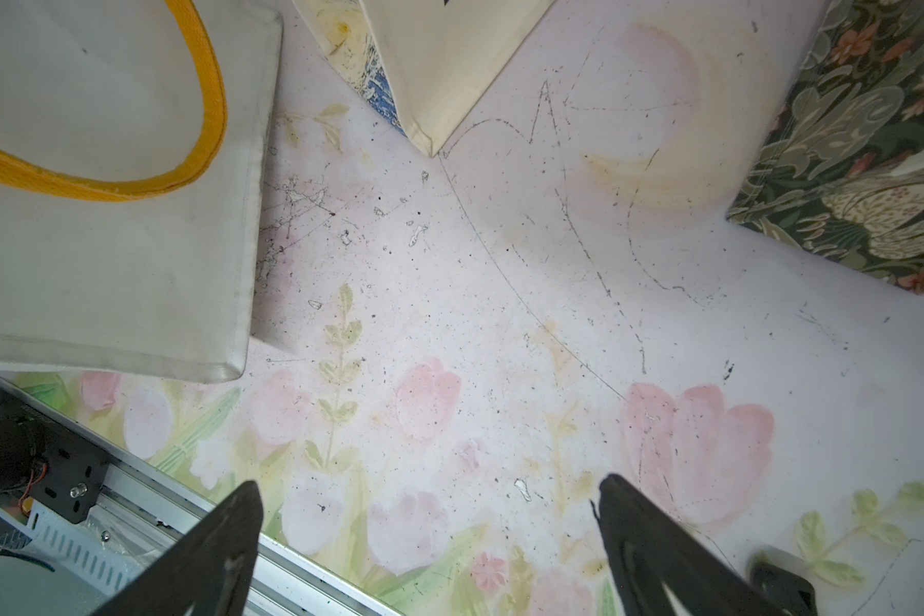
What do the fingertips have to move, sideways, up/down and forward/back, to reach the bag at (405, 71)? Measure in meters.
left by 0.016 m / up by 0.113 m / forward by 0.211 m
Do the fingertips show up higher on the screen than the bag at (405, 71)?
no
